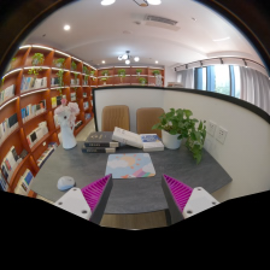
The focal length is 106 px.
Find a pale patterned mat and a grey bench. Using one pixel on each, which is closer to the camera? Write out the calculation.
Pale patterned mat: at (130, 165), depth ≈ 56.0 cm
Grey bench: at (72, 169), depth ≈ 50.2 cm
Comparison: 50.2 < 56.0
Answer: grey bench
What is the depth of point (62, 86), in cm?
176.1
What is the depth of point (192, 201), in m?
0.071
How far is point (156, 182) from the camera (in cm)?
45.2
